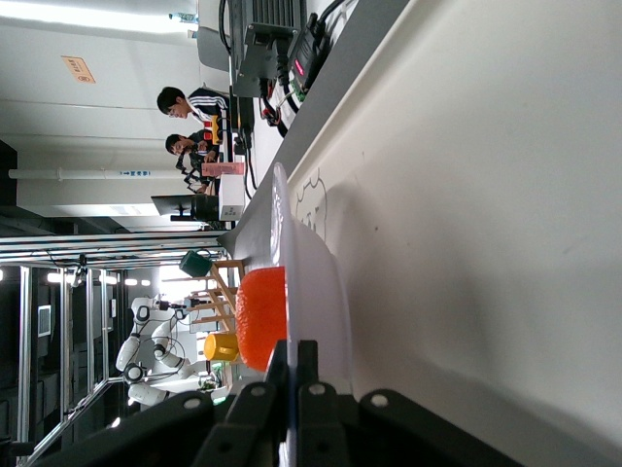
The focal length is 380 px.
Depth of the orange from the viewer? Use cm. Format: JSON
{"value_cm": 20.1}
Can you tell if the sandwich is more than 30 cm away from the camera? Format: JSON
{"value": null}
